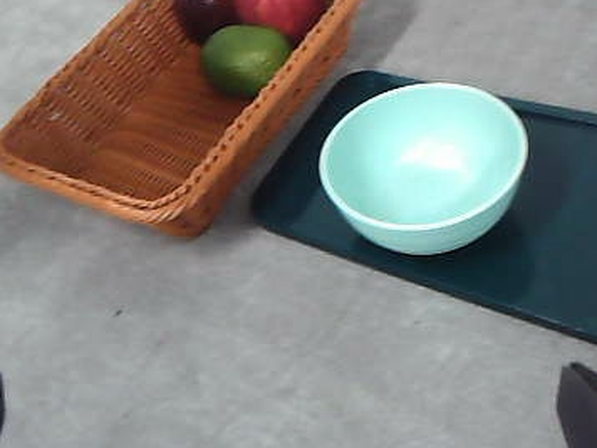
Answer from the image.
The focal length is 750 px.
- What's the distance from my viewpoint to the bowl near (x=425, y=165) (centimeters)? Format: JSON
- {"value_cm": 49.7}
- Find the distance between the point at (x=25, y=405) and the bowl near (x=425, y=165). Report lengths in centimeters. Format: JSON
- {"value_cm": 29.5}
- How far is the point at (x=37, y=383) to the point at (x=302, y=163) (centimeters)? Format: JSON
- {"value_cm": 23.1}
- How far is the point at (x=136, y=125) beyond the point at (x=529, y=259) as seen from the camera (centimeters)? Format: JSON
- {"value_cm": 15.6}
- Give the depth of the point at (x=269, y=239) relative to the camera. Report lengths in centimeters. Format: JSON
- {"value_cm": 51.0}
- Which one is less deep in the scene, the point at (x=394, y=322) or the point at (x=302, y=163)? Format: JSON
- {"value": "point at (x=394, y=322)"}
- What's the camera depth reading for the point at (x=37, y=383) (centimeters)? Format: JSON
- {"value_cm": 47.8}
